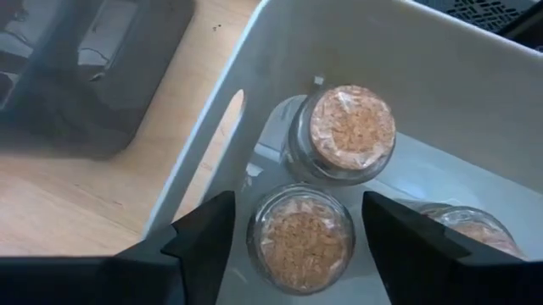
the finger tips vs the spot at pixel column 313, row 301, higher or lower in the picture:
higher
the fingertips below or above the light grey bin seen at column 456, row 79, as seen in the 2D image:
below
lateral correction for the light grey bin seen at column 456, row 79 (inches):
right by 2
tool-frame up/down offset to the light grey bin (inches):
up by 2
